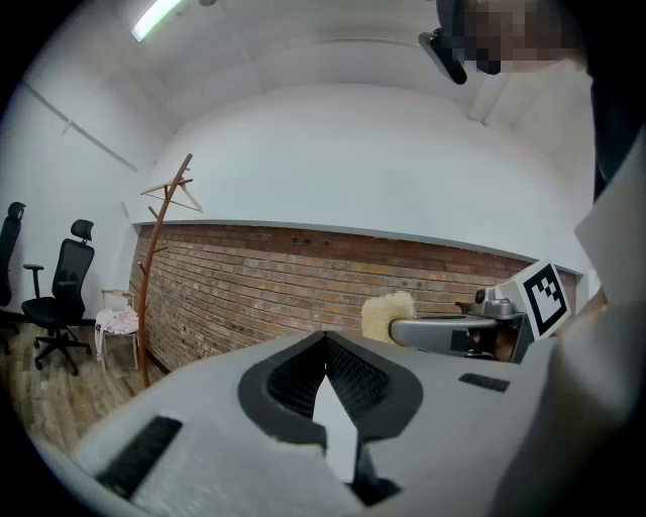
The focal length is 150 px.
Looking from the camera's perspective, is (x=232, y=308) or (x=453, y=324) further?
(x=232, y=308)

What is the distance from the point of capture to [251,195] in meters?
0.829

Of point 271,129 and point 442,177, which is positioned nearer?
point 442,177

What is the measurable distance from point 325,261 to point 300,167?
56.9 cm

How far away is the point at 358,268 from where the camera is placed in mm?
801

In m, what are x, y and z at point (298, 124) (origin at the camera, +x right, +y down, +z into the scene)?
(-0.177, -0.974, 0.904)

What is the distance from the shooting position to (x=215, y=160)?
0.984 meters

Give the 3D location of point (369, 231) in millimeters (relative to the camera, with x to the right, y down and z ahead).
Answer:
(233, -125, 723)

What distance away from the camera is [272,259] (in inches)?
34.69

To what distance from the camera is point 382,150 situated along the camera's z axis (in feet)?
2.441

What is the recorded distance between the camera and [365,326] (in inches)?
6.63

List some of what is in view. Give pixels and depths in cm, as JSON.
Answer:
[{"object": "sponge", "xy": [389, 315], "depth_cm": 14.9}]

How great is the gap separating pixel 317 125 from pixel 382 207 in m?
0.767

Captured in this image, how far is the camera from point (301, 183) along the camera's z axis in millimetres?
788

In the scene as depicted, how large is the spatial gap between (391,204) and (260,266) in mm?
798

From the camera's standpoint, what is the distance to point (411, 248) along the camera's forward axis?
0.779m

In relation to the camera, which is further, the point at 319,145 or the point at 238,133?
the point at 238,133

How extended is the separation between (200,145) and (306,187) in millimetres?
1432
